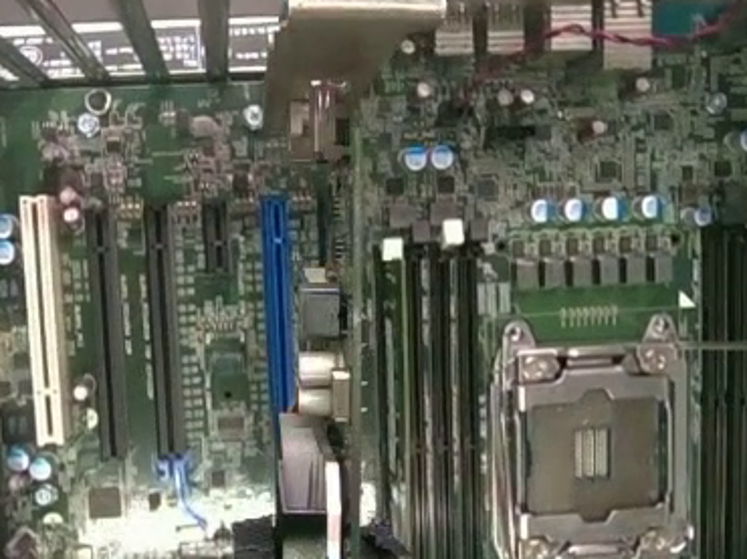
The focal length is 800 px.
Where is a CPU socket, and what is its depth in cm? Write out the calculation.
Pixel: (586, 418)
Edge pixels: (492, 454), (687, 449)
Apparent span = sqrt((687 - 492)**2 + (454 - 449)**2) = 195 px
Real span ~ 7.7 cm
Distance = focal length * real span / apparent span = 800 * 7.7 / 195 = 31.6 cm
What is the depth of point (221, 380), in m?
0.289
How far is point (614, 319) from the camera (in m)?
0.296
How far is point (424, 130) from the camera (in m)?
0.286
